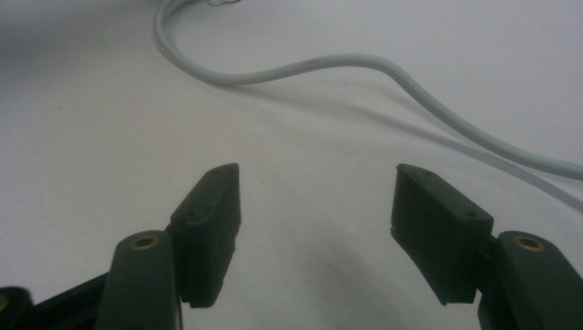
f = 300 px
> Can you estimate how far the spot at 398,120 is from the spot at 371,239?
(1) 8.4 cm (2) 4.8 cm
1
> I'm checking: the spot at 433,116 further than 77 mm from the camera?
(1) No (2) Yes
2
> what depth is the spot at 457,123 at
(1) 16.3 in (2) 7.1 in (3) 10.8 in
2
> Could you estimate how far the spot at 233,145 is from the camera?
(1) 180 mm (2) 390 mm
1
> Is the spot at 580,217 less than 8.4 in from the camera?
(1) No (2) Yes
2
